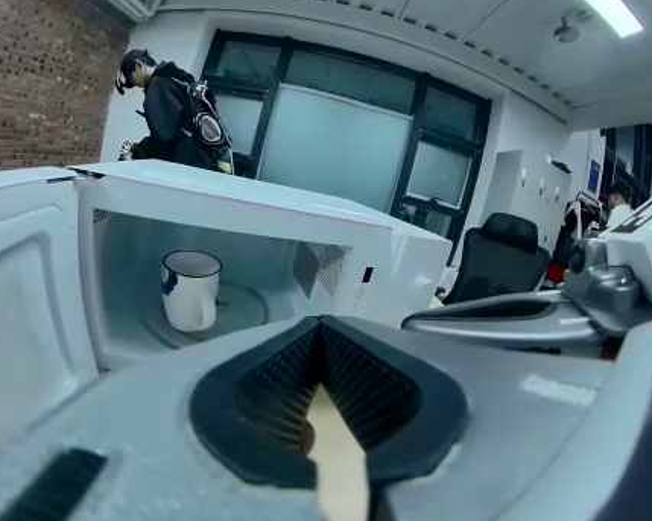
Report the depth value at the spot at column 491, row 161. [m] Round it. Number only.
2.2
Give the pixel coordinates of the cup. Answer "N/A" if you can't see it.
column 190, row 289
